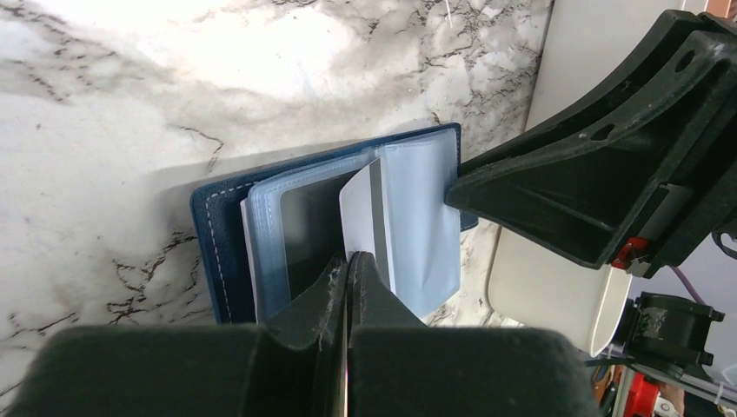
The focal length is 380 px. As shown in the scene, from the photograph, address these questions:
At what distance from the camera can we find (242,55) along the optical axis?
0.400 ft

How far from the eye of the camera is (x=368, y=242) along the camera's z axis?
0.543ft

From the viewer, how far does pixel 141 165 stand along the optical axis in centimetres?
10.7

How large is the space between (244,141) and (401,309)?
0.08 metres

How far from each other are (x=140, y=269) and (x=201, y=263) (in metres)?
0.02

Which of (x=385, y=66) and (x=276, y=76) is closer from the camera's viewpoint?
(x=276, y=76)

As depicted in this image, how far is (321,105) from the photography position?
149 millimetres

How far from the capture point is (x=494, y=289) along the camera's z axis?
290 mm

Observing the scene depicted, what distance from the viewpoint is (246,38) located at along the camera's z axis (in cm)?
12.1

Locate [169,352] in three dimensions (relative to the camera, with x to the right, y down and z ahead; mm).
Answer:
(-17, 12, 32)

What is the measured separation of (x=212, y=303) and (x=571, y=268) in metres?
0.23

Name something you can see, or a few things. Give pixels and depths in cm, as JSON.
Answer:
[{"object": "darker card", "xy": [308, 230], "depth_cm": 13.9}]

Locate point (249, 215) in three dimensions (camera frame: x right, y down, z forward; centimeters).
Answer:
(-3.8, 0.1, 11.8)

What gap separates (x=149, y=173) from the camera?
0.360 ft

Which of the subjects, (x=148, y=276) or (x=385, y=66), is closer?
(x=148, y=276)

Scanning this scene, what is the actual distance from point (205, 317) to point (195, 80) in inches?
3.13

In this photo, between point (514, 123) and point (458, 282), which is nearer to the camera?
point (458, 282)

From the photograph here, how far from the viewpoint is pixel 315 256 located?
14.3 centimetres
